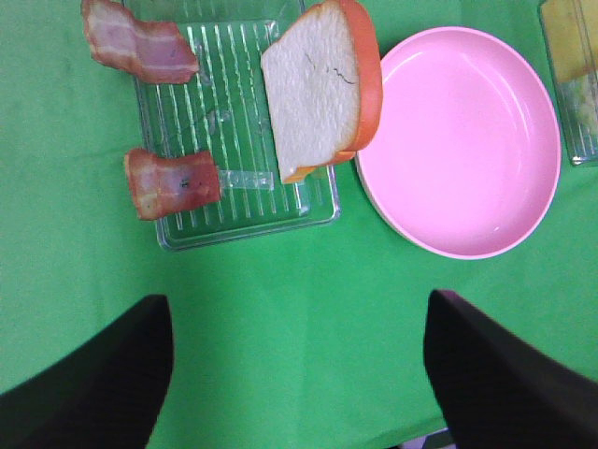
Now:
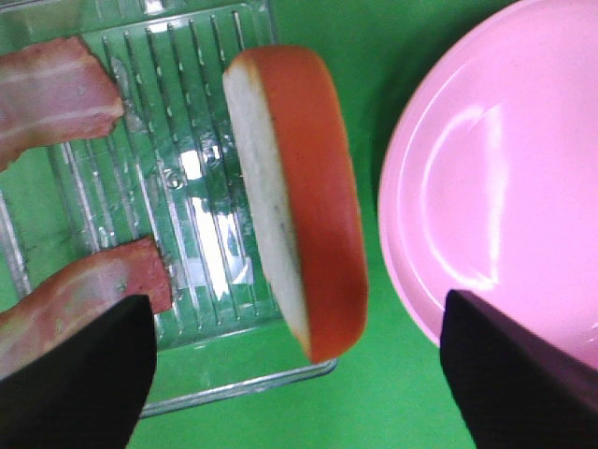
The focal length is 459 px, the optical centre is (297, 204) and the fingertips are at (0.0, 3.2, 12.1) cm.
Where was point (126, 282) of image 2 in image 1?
[189, 180]
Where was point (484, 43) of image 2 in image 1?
[408, 53]
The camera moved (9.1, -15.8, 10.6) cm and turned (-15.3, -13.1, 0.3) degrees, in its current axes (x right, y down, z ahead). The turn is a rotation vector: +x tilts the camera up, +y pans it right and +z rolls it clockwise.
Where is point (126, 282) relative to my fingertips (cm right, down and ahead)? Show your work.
Same point in image 1: (189, 180)
Lens distortion: small
With the camera's turn undone = (189, 180) rotated by (15.3, 13.1, -0.3) degrees = (293, 55)
Disparity in y = 55 - 282 = -227 px
Pixels from centre = 55 - 204 = -149 px
Depth = (focal length · move down - pixels from centre · move ahead) / disparity = (459 · (-15.8) - (-149) · 10.6) / (-227) = (-7252.2 - (-1579.4)) / (-227) = -5672.8 / (-227) = 25.0 cm
Right of the camera = (x - centre x) · depth / focal length = (126 - 297) · 25.0 / 459 = -9.3 cm
Down from the camera = (y - centre y) · depth / focal length = (282 - 204) · 25.0 / 459 = 4.2 cm
From the fingertips = (right, down, depth) - fingertips = (-9.3, 4.2, 25.0) - (0.0, 3.2, 12.1) = (-9.3, 1.0, 12.9) cm
Would the fingertips close on that exact spot? no
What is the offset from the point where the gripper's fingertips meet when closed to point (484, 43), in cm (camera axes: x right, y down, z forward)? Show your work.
Same point in image 1: (408, 53)
Lens distortion: small
With the camera's turn undone = (408, 53) rotated by (15.3, 13.1, -0.3) degrees = (554, -126)
Disparity in y = -126 - 43 = -169 px
Pixels from centre = -126 - 204 = -330 px
Depth = (focal length · move down - pixels from centre · move ahead) / disparity = (459 · (-15.8) - (-330) · 10.6) / (-169) = (-7252.2 - (-3498)) / (-169) = -3754.2 / (-169) = 22.2 cm
Right of the camera ≈ 8.9 cm
Down from the camera ≈ -7.7 cm
From the fingertips = (right, down, depth) - fingertips = (8.9, -7.7, 22.2) - (0.0, 3.2, 12.1) = (8.9, -10.9, 10.1) cm
Would the fingertips close on that exact spot? no
